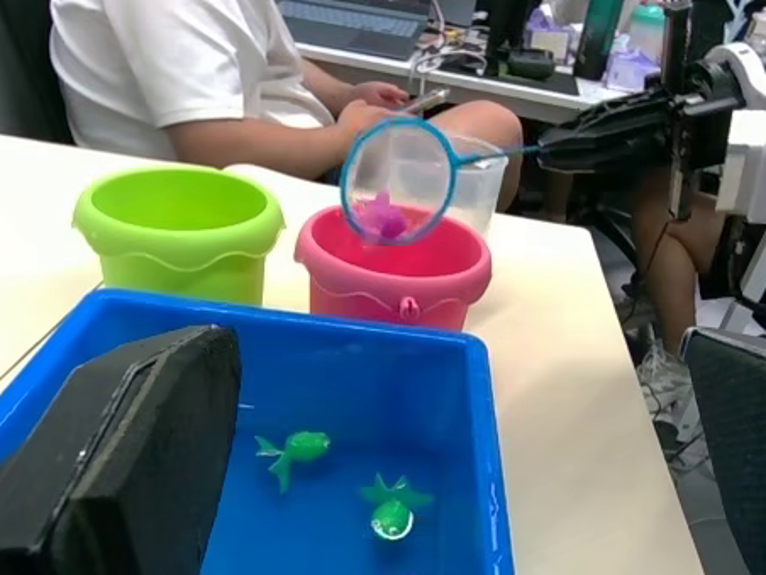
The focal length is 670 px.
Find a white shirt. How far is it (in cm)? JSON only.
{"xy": [199, 55], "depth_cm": 78.8}
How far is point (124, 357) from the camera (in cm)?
7.6
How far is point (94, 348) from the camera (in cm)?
30.3
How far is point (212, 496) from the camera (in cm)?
8.5
